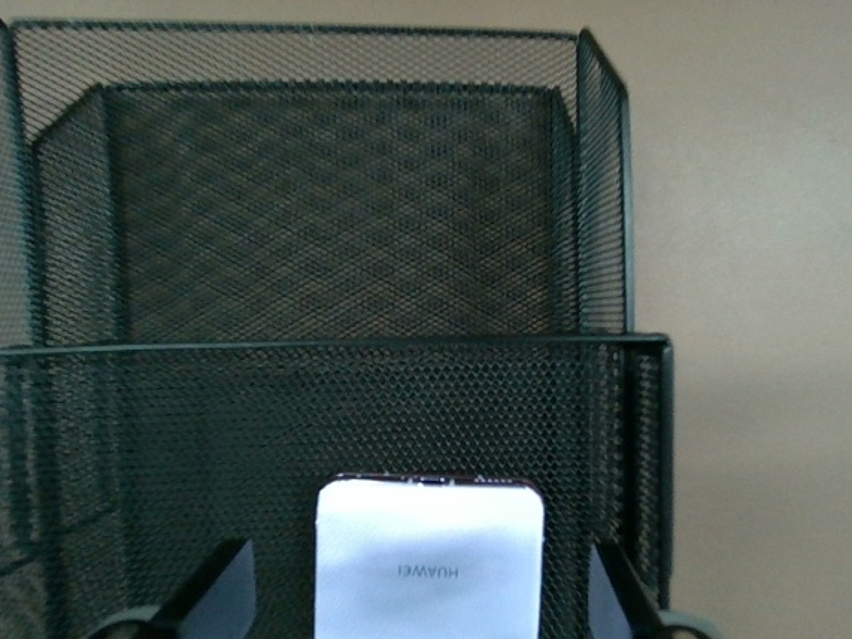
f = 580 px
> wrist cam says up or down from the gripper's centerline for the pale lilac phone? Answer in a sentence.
In my own camera frame, to point at the pale lilac phone I have to go down.
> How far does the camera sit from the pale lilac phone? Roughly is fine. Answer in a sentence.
Seen from the camera, the pale lilac phone lies at a depth of 7 inches.
